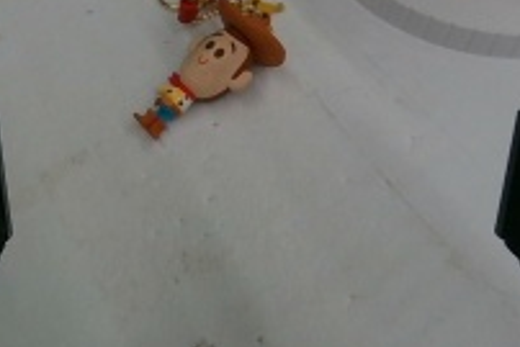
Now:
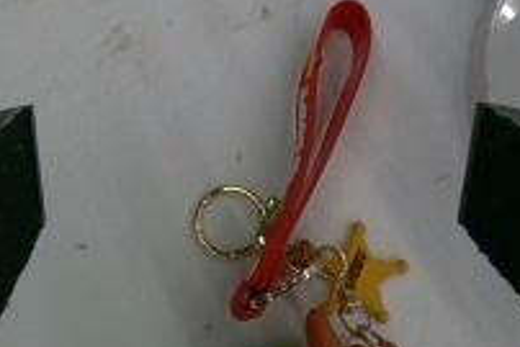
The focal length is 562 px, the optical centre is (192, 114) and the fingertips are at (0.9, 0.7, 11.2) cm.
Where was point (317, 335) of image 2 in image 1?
[223, 2]
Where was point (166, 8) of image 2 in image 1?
out of view
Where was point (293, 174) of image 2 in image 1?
out of view
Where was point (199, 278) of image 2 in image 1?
[160, 21]
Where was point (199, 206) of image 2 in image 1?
out of view
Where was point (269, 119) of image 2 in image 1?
out of view
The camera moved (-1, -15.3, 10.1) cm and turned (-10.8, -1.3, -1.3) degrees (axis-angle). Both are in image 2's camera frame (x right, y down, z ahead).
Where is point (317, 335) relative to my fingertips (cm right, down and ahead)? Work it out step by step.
Match in image 1: (223, 2)
Lens distortion: small
Corrected for the turn = (223, 2) rotated by (10.8, 1.3, 1.3) degrees = (242, -113)
Parallax in y = -113 − 335 = -448 px
Pixels from centre = -113 − 114 = -227 px
Depth = (focal length × move down − pixels from centre × move ahead) / parallax = (562 × (-15.3) − (-227) × 10.1) / (-448) = (-8598.6 − (-2292.7)) / (-448) = -6305.9 / (-448) = 14.1 cm
Right of the camera = (x − centre x) × depth / focal length = (317 − 192) × 14.1 / 562 = 3.1 cm
Down from the camera = (y − centre y) × depth / focal length = (335 − 114) × 14.1 / 562 = 5.5 cm
Offset = (right, down, depth) − fingertips = (3.1, 5.5, 14.1) − (0.9, 0.7, 11.2) = (2.2, 4.8, 2.9) cm
Would the fingertips close on that exact spot? no
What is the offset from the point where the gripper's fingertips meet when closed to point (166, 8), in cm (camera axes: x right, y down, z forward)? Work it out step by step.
Match in image 1: out of view, so can't triangulate
Estimated depth ≈ 21.3 cm
Right of the camera = (x − centre x) × depth / focal length = (166 − 192) × 21.3 / 562 = -1.0 cm
Down from the camera = (y − centre y) × depth / focal length = (8 − 114) × 21.3 / 562 = -4.0 cm
Offset = (right, down, depth) − fingertips = (-1.0, -4.0, 21.3) − (0.9, 0.7, 11.2) = (-1.9, -4.7, 10.1) cm
Would the fingertips close on that exact spot? no
